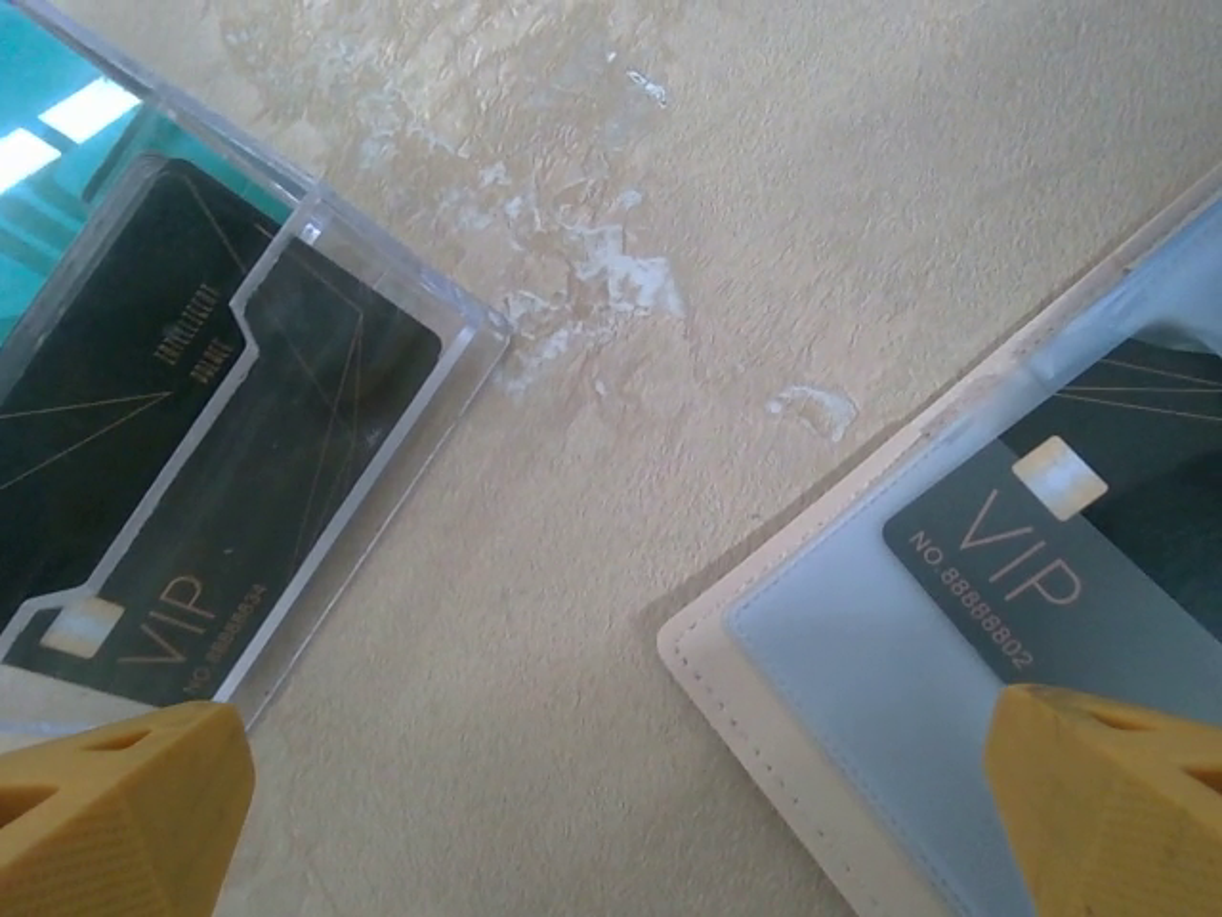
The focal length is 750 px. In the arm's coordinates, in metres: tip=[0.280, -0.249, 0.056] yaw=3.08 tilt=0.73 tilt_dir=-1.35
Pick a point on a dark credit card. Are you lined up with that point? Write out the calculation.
Dark credit card: at (1066, 545)
Spot straight below the gripper: (662, 700)
Offset right in the image ≈ 0.065 m
Offset up in the image ≈ 0.025 m
Image right, in the arm's axes = (cos(yaw), sin(yaw)) = (cos(3.08), sin(3.08)) = (-0.998, 0.062)
Image up, in the arm's axes = (-sin(yaw), cos(yaw)) = (-0.062, -0.998)
Move = offset right × image right + offset up × image up = 0.065 × (-0.998, 0.062) + 0.025 × (-0.062, -0.998) = (-0.066, -0.021) m
Target = tip + move = (0.280, -0.249) + (-0.066, -0.021) = (0.214, -0.270) m
Length of the move = √((-0.066)² + (-0.021)²) = 0.069 m
Lined up (within 0.02 m)? 0.069 ≥ 0.02, so no
